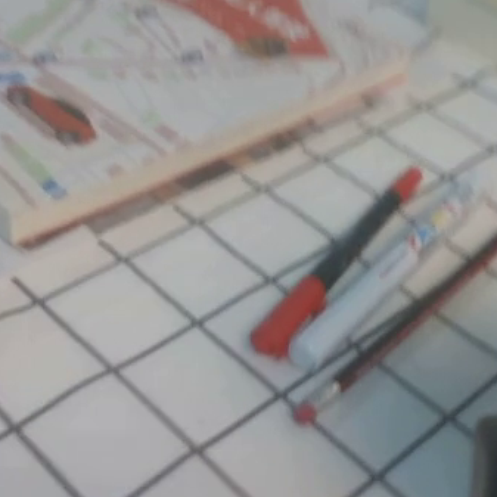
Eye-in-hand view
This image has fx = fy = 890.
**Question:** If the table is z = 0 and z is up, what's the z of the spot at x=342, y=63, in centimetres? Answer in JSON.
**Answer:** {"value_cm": 2.0}

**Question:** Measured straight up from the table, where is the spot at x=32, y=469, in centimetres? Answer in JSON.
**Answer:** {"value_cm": 0.0}

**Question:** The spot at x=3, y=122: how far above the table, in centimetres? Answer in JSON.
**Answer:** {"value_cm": 2.0}

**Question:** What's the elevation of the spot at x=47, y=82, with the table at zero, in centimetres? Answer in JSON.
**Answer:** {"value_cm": 2.0}

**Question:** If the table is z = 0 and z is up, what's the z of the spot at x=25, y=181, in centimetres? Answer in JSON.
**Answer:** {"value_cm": 2.0}

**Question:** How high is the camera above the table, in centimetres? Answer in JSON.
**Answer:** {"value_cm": 24.6}

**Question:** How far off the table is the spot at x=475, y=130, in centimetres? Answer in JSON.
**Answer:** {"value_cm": 0.0}

